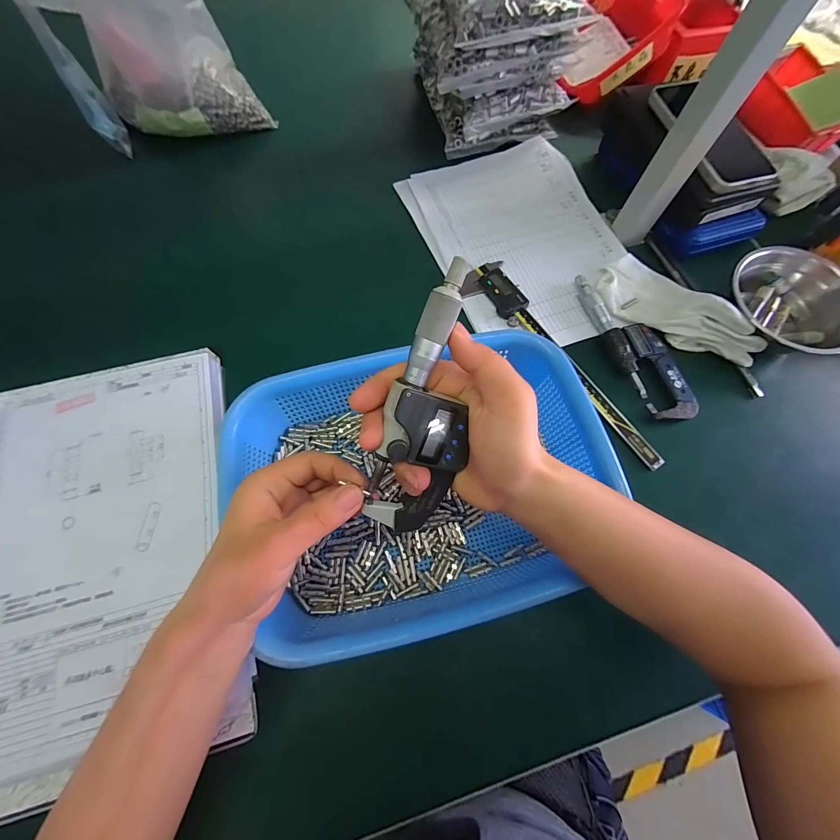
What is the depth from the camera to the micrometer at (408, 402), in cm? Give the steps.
Edge pixels: (463, 258), (405, 532)
True size parallel to the image plane ≈ 15.9 cm
Size in the image = √((463 - 405)² + (532 - 258)²) = 280 px
Focal length ≈ 360 px
Depth = focal length · true size / size in the image = 360 · 15.9 / 280 = 20.4 cm
